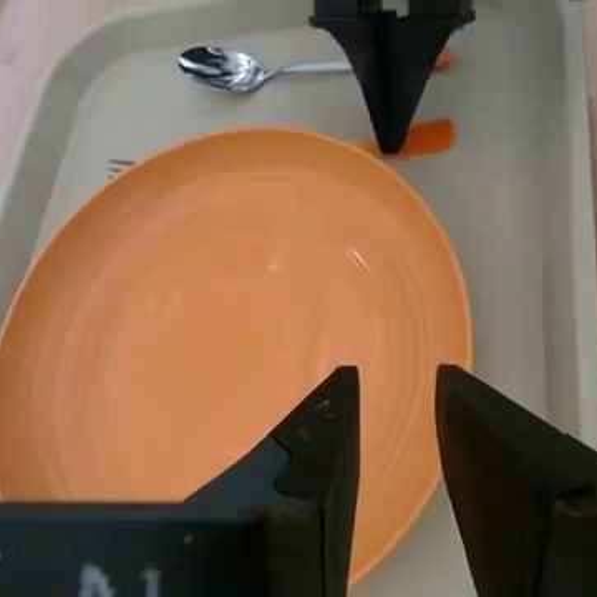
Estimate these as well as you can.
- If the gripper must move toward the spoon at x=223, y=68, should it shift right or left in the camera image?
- left
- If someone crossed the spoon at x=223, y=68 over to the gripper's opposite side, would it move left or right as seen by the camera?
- right
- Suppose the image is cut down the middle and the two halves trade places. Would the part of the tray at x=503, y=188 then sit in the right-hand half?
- no
